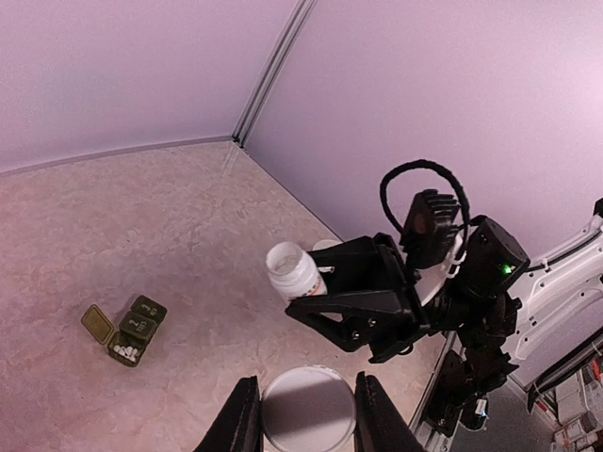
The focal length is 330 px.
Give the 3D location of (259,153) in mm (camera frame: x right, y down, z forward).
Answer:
(-119, -203, 902)

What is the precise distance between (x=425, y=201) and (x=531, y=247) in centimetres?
53.8

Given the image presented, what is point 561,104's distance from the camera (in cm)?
47.0

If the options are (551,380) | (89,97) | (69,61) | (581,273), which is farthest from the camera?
(551,380)

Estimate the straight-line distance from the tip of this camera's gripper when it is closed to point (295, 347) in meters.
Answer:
0.386

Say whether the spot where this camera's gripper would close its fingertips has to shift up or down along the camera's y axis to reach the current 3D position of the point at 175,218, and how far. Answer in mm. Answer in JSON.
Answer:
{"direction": "up", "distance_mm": 63}

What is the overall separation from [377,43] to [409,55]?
3.09 inches

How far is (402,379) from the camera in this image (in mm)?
500

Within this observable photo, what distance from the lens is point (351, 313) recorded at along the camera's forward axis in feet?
0.745

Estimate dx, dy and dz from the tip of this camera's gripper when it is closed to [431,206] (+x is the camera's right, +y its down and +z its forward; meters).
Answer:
(0.081, -0.063, 0.107)

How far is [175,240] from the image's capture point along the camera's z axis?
0.500m

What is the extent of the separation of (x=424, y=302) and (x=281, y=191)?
0.549 meters

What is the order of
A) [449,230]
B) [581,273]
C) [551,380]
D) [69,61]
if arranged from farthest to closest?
1. [551,380]
2. [69,61]
3. [581,273]
4. [449,230]

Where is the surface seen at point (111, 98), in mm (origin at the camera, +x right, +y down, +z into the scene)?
(-357, -240, 521)

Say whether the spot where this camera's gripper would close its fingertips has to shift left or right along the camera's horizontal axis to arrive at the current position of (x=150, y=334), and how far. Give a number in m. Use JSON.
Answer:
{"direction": "left", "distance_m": 0.172}

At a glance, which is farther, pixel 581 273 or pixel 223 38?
pixel 223 38

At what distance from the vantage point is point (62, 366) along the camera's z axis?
0.276m

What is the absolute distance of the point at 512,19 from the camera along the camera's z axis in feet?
1.547

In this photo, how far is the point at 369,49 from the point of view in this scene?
0.656 m

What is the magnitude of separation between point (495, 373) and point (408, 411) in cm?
14.9

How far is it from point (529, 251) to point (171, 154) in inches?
30.64

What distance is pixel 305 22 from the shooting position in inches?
28.24

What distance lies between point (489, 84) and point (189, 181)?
0.624 m

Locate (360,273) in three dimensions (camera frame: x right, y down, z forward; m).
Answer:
(0.048, 0.039, 0.275)

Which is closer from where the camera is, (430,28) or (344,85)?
(430,28)

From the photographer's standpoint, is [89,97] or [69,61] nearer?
[69,61]

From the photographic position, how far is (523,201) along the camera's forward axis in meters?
0.563
